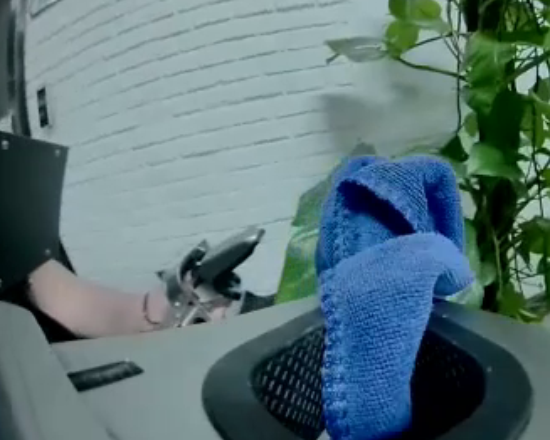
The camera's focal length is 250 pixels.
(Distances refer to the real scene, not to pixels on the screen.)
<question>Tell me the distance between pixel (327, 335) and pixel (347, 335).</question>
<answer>around 0.7 cm</answer>
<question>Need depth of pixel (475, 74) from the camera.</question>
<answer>around 20.5 cm</answer>
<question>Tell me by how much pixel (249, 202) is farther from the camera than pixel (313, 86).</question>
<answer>around 18.9 cm</answer>
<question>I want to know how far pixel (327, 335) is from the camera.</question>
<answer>around 8.1 cm</answer>
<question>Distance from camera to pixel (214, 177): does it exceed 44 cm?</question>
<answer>yep</answer>
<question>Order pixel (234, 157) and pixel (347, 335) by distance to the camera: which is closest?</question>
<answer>pixel (347, 335)</answer>
